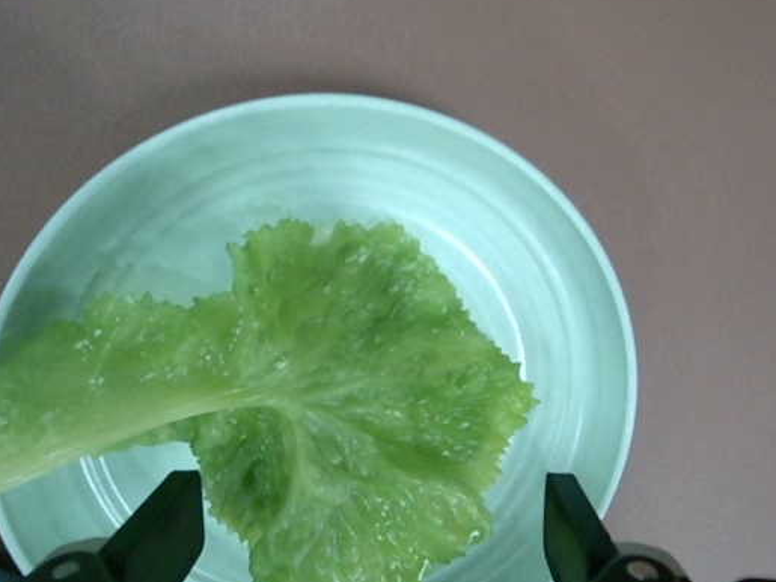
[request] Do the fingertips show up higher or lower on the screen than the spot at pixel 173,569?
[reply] The fingertips are higher in the picture.
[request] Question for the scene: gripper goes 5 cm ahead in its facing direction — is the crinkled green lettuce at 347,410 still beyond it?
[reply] No
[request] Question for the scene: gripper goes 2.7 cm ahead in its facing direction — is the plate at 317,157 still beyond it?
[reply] No
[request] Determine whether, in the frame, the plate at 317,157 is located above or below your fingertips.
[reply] In the frame, the plate at 317,157 is above the fingertips.
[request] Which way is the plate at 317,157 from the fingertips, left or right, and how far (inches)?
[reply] Should be 0.7 in left.
